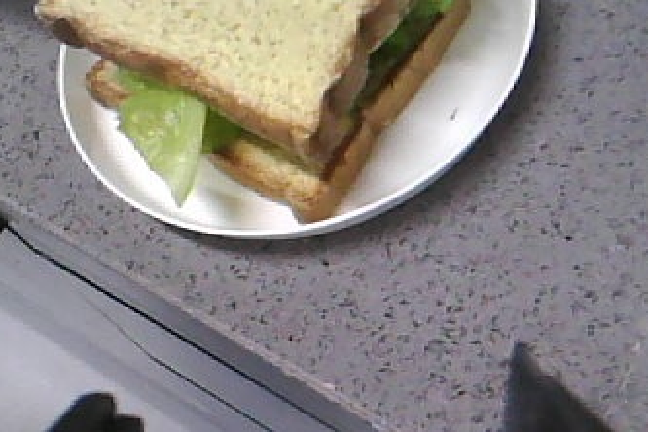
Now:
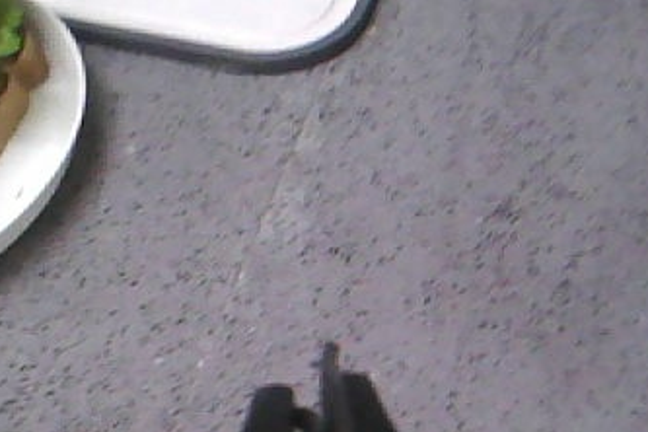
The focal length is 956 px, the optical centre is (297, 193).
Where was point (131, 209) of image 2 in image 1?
[570, 149]
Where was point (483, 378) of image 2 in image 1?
out of view
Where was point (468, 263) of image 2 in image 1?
out of view
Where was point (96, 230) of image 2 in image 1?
[532, 169]
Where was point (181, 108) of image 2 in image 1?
[639, 33]
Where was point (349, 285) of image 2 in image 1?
out of view
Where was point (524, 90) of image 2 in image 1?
out of view
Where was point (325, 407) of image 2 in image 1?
on the gripper
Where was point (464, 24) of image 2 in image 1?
out of view
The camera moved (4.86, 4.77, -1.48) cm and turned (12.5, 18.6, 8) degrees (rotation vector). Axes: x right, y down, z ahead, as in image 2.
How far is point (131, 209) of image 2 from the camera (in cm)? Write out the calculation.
Same point in image 1: (570, 149)
Lens distortion: small
Corrected for the turn = (570, 149) rotated by (-12.5, -18.6, -8) degrees = (260, 343)
Parallax in y = 343 - 209 = 134 px
Pixels from centre = 343 - 193 = 150 px
Depth = (focal length × move down - pixels from centre × move ahead) / parallax = (956 × 4.77 - 150 × (-1.48)) / 134 = (4560.12 - (-222)) / 134 = 4782.12 / 134 = 35.7 cm
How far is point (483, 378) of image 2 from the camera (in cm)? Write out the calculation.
Same point in image 1: out of view, so can't triangulate
Depth by eye ≈ 30.3 cm
